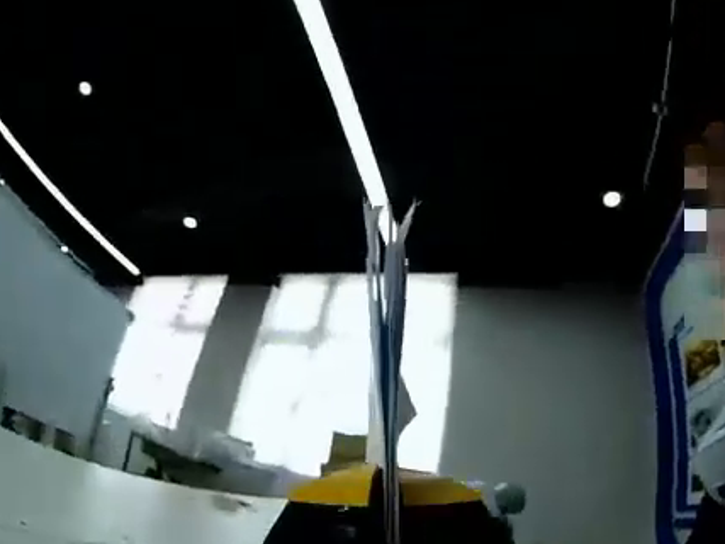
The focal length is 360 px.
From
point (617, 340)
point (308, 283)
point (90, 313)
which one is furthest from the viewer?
point (308, 283)

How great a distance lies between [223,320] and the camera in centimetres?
341.8

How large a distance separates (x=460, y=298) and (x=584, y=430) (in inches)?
58.67

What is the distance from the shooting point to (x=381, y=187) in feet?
7.020

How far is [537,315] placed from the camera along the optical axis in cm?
265.3

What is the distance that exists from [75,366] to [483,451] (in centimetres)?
242.9

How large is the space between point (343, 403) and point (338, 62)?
7.500 feet

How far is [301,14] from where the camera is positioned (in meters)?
1.318

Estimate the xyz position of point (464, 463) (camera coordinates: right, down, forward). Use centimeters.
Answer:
(69.7, 130.3, 214.1)

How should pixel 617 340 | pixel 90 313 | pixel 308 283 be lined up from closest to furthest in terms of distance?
pixel 90 313 → pixel 617 340 → pixel 308 283

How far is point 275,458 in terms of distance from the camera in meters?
2.460

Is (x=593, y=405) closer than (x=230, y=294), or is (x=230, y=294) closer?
(x=593, y=405)

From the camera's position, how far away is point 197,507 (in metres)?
0.811

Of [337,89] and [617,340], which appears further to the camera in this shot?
[617,340]

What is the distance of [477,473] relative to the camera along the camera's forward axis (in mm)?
2069

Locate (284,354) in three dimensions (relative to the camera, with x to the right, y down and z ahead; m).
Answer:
(-0.680, 0.705, 3.002)

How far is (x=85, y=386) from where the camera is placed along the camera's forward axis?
3.522 ft

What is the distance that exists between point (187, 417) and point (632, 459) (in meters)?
3.741

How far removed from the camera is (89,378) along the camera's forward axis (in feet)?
3.589

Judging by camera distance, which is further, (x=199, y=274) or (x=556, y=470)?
(x=199, y=274)

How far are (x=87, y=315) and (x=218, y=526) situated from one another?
96.7 cm

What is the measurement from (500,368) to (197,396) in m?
2.669

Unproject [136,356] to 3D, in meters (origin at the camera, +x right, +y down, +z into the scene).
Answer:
(-2.636, 0.915, 3.482)
